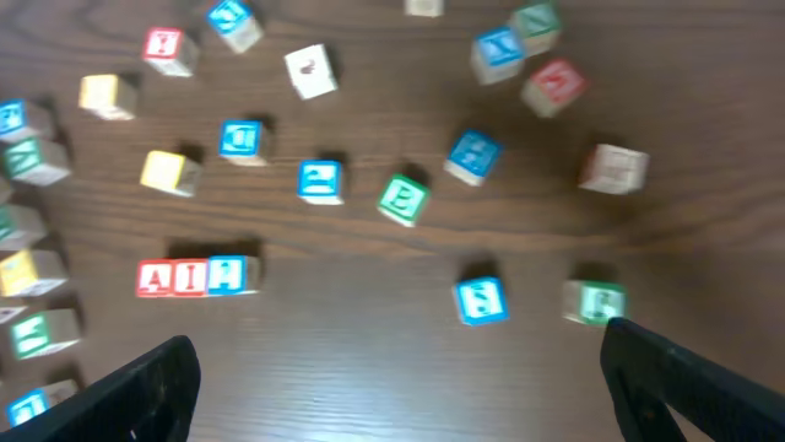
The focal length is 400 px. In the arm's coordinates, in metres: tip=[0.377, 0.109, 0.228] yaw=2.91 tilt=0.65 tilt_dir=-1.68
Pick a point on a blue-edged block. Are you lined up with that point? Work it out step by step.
Blue-edged block: at (481, 301)
Spot straight below the gripper: (416, 325)
Gap right in the picture ≈ 0.049 m
Gap up in the picture ≈ 0.019 m
Picture right, in the arm's axes = (cos(yaw), sin(yaw)) = (cos(2.91), sin(2.91)) = (-0.973, 0.230)
Picture up, in the arm's axes = (-sin(yaw), cos(yaw)) = (-0.230, -0.973)
Move = gap right · picture right + gap up · picture up = 0.049 · (-0.973, 0.230) + 0.019 · (-0.230, -0.973) = (-0.052, -0.007) m
Target = tip + move = (0.377, 0.109) + (-0.052, -0.007) = (0.325, 0.102) m
Length of the move = √((-0.052)² + (-0.007)²) = 0.052 m
Lined up (within 0.02 m)? 0.052 ≥ 0.02, so no
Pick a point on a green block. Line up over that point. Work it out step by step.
Green block: at (405, 195)
Spot straight below the gripper: (416, 325)
Gap right in the picture ≈ -0.007 m
Gap up in the picture ≈ 0.099 m
Picture right, in the arm's axes = (cos(yaw), sin(yaw)) = (cos(2.91), sin(2.91)) = (-0.973, 0.230)
Picture up, in the arm's axes = (-sin(yaw), cos(yaw)) = (-0.230, -0.973)
Move = gap right · picture right + gap up · picture up = -0.007 · (-0.973, 0.230) + 0.099 · (-0.230, -0.973) = (-0.016, -0.098) m
Target = tip + move = (0.377, 0.109) + (-0.016, -0.098) = (0.361, 0.011) m
Length of the move = √((-0.016)² + (-0.098)²) = 0.099 m
Lined up before moving (within 0.02 m)? 0.099 ≥ 0.02, so no
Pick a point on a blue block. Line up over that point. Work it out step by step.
Blue block: at (503, 53)
Spot straight below the gripper: (416, 325)
Gap right in the picture ≈ 0.074 m
Gap up in the picture ≈ 0.217 m
Picture right, in the arm's axes = (cos(yaw), sin(yaw)) = (cos(2.91), sin(2.91)) = (-0.973, 0.230)
Picture up, in the arm's axes = (-sin(yaw), cos(yaw)) = (-0.230, -0.973)
Move = gap right · picture right + gap up · picture up = 0.074 · (-0.973, 0.230) + 0.217 · (-0.230, -0.973) = (-0.122, -0.194) m
Target = tip + move = (0.377, 0.109) + (-0.122, -0.194) = (0.255, -0.085) m
Length of the move = √((-0.122)² + (-0.194)²) = 0.229 m
Lined up before moving (within 0.02 m)? 0.229 ≥ 0.02, so no
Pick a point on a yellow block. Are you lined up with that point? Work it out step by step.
Yellow block: at (164, 163)
Spot straight below the gripper: (416, 325)
Gap right in the picture ≈ -0.209 m
Gap up in the picture ≈ 0.131 m
Picture right, in the arm's axes = (cos(yaw), sin(yaw)) = (cos(2.91), sin(2.91)) = (-0.973, 0.230)
Picture up, in the arm's axes = (-sin(yaw), cos(yaw)) = (-0.230, -0.973)
Move = gap right · picture right + gap up · picture up = -0.209 · (-0.973, 0.230) + 0.131 · (-0.230, -0.973) = (0.173, -0.176) m
Target = tip + move = (0.377, 0.109) + (0.173, -0.176) = (0.550, -0.067) m
Length of the move = √(0.173² + (-0.176)²) = 0.247 m
Lined up (within 0.02 m)? 0.247 ≥ 0.02, so no
